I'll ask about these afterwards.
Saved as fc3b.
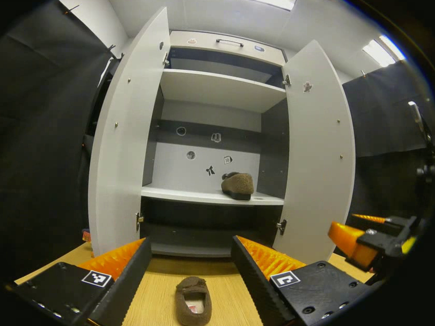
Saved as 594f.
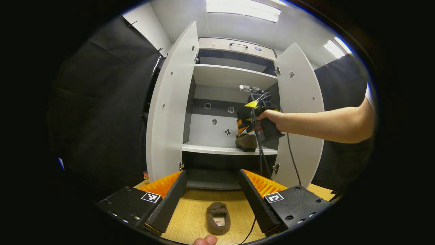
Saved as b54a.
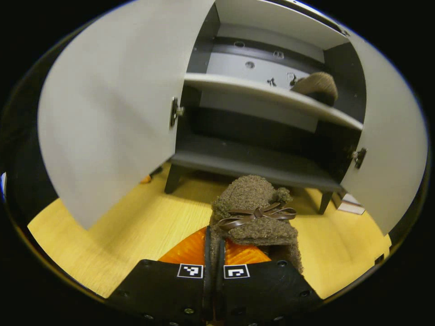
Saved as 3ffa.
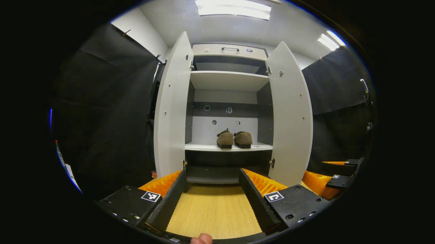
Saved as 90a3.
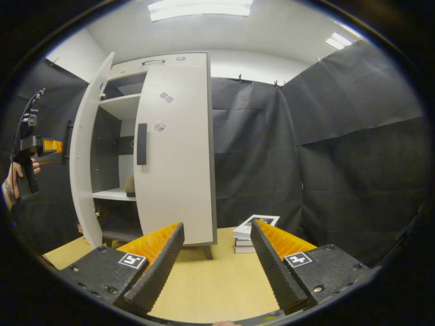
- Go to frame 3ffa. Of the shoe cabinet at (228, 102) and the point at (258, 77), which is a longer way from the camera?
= shoe cabinet at (228, 102)
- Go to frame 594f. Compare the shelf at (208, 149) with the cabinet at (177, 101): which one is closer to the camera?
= cabinet
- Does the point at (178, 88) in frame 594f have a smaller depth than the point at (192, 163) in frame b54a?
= nope
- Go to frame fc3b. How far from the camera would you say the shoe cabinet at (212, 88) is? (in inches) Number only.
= 23.8
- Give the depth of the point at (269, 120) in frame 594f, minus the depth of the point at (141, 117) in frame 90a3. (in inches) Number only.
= -6.6
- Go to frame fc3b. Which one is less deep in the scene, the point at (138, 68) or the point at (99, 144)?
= point at (99, 144)
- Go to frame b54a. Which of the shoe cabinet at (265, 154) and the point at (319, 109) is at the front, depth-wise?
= point at (319, 109)
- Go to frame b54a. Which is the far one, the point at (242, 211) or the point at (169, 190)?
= point at (169, 190)
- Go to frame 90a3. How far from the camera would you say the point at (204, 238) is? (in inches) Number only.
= 18.3
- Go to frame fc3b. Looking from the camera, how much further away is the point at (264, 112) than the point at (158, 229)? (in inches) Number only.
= 9.3
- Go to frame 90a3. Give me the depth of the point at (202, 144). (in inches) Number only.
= 19.3
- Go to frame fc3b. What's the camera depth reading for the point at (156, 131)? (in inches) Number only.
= 26.0
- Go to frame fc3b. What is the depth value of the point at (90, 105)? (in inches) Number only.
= 29.3
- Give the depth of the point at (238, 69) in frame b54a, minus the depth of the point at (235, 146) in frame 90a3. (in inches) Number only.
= -23.8
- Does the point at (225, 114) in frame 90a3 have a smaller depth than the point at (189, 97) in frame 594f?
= nope
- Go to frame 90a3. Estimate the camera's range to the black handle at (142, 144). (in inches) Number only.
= 15.9
